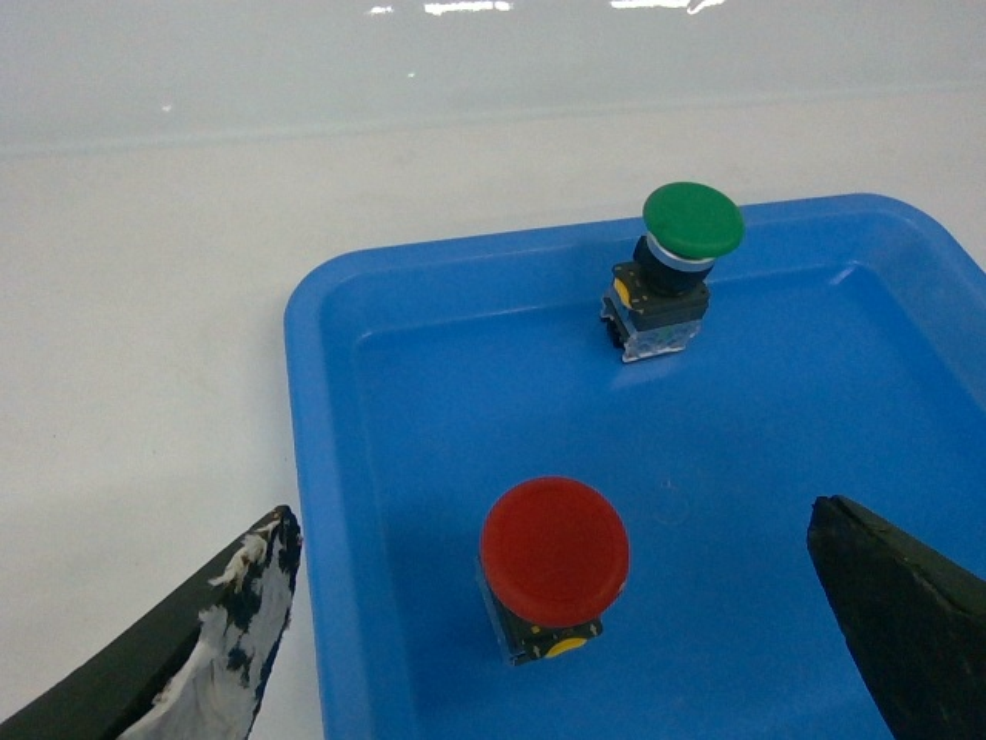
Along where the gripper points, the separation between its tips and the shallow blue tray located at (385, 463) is five inches.
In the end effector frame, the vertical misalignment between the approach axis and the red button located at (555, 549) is two inches down.
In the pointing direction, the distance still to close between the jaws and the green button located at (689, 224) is six inches.
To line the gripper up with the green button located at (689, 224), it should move two inches right and zero inches up.
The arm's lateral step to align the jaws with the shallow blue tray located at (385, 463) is two inches left.
